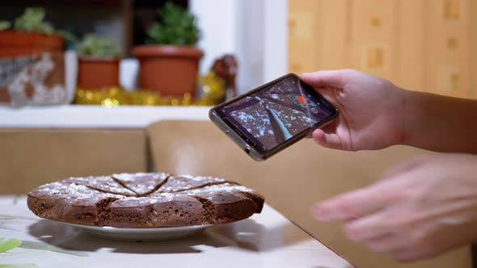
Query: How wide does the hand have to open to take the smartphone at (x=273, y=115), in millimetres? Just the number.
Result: 80
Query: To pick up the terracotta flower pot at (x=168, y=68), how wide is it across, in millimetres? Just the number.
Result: 155
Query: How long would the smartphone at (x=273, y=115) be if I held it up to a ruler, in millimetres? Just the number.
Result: 136
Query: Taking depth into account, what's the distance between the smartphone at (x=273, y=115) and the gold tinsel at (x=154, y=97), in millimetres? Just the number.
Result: 872
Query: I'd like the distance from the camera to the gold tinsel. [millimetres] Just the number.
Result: 1807
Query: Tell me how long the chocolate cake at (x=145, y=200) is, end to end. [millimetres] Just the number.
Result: 261
